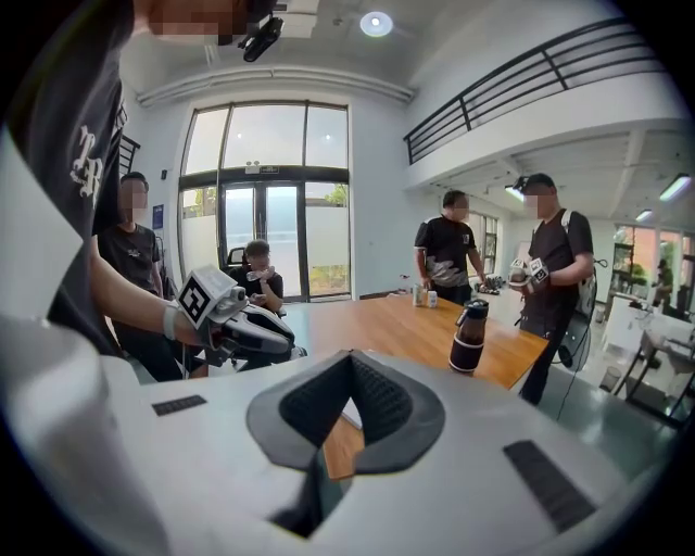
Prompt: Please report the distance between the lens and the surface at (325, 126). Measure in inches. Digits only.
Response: 114.5

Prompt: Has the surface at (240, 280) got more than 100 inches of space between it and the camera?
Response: no

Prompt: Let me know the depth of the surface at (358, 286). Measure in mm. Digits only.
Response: 3366

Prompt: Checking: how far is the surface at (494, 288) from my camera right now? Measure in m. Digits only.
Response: 4.283

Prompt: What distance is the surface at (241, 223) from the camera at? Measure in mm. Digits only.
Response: 2801

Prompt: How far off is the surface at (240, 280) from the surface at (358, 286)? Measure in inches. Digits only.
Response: 94.5

